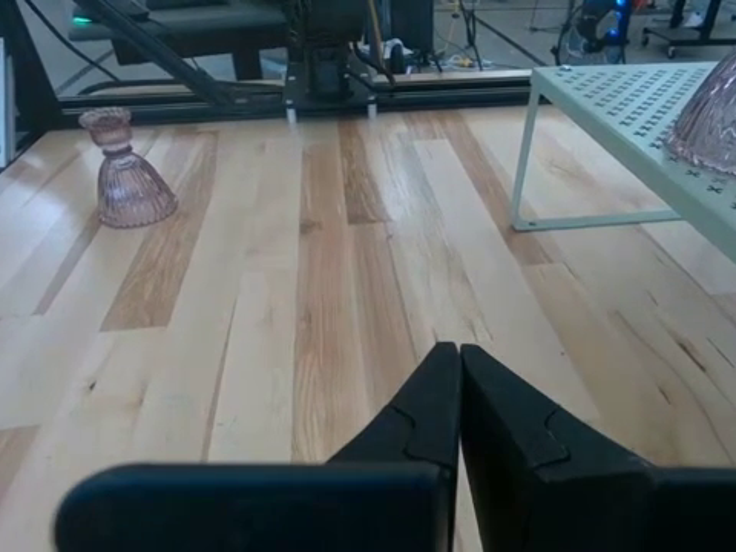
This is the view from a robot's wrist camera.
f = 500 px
**Question:** Find how much deeper point x=238, y=264 is than point x=703, y=331 in this image. Answer in inches.
**Answer:** 3.6

**Question:** Find the depth of point x=673, y=411. Answer in inches.
**Answer:** 10.7

**Question:** Give me the depth of point x=273, y=381. Answer in inches.
**Answer:** 12.2

